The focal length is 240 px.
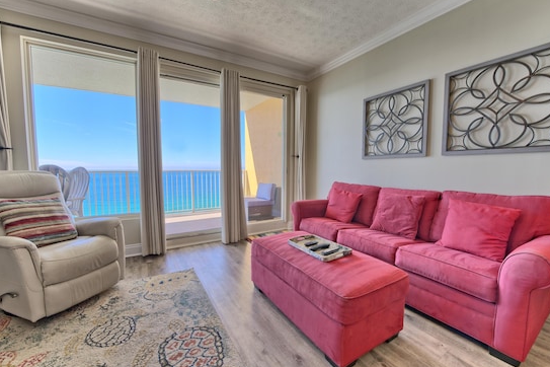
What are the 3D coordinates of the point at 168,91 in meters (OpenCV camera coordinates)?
(-1.99, -1.70, 4.54)

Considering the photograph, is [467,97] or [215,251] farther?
[215,251]

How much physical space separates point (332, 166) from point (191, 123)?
11.6 feet

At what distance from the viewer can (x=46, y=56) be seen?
10.1 ft

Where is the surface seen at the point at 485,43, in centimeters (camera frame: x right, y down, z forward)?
(184, -123, 219)

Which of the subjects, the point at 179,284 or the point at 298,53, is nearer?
the point at 179,284

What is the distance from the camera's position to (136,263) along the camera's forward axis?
108 inches

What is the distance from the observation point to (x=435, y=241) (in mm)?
2176

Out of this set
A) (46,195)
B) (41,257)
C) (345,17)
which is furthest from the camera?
(345,17)

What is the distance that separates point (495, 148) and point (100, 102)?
5609 mm

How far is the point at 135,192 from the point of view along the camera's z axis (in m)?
4.10

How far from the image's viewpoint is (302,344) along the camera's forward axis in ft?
4.87

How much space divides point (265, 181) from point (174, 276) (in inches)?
138

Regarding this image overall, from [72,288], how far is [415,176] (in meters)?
3.29

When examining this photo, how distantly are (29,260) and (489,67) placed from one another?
3804 millimetres

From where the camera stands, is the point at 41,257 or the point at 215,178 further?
the point at 215,178

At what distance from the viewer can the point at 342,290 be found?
127 centimetres

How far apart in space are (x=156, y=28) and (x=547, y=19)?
362cm

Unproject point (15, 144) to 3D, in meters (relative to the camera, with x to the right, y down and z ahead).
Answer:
(-2.61, -0.39, 2.41)

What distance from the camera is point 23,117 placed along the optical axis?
2.44 m

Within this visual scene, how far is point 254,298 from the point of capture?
6.57 ft

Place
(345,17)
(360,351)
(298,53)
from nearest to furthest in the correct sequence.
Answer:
1. (360,351)
2. (345,17)
3. (298,53)

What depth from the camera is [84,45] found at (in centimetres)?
264
